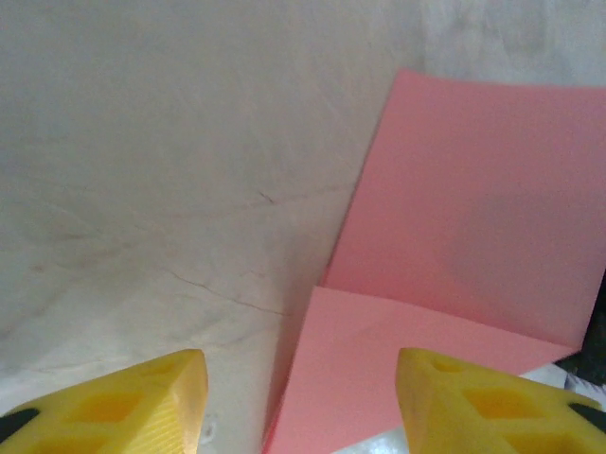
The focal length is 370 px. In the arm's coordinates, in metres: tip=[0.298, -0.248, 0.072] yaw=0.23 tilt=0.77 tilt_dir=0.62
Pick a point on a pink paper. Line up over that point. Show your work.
Pink paper: at (339, 402)
Going straight down, the gripper lands at: (200, 308)
Offset right in the image ~ 0.051 m
Offset up in the image ~ -0.051 m
Image right, in the arm's axes = (cos(yaw), sin(yaw)) = (cos(0.23), sin(0.23)) = (0.974, 0.228)
Image up, in the arm's axes = (-sin(yaw), cos(yaw)) = (-0.228, 0.974)
Move = offset right * image right + offset up * image up = 0.051 * (0.974, 0.228) + (-0.051) * (-0.228, 0.974) = (0.061, -0.038) m
New position = tip + move = (0.298, -0.248) + (0.061, -0.038) = (0.359, -0.286) m
Length of the move = sqrt(0.061**2 + (-0.038)**2) = 0.072 m
Already lined up (within 0.02 m)? 0.072 >= 0.02, so no
